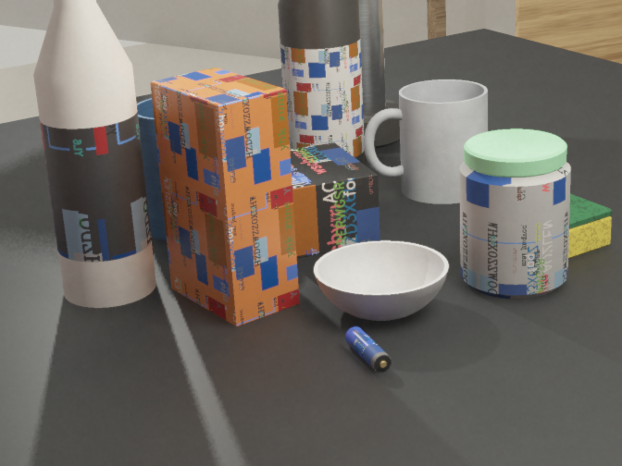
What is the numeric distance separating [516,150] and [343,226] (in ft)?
0.623

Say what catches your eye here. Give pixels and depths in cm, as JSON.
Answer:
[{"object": "box", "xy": [332, 200], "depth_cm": 106.0}, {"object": "bowl", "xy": [381, 276], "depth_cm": 99.6}, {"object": "mug", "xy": [431, 136], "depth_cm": 114.9}]

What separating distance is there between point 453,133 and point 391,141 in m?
0.202

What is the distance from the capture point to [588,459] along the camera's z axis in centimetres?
75.3

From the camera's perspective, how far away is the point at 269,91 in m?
0.909

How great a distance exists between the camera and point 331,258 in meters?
0.983

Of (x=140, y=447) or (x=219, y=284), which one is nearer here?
(x=140, y=447)

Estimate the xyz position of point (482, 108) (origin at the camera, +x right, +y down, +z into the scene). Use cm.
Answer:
(16.0, -11.6, 115.6)

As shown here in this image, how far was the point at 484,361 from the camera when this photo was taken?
0.877 metres

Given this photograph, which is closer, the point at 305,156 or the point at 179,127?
the point at 179,127

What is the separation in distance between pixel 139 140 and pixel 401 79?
2.230 feet

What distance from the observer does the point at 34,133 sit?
4.788 feet

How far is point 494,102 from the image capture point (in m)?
1.481

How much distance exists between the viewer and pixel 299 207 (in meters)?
1.051

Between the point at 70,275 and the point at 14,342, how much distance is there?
0.078 meters

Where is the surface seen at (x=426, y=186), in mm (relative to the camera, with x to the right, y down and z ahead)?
(109, -44, 1170)

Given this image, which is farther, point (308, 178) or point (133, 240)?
point (308, 178)

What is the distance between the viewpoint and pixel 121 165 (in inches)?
37.84
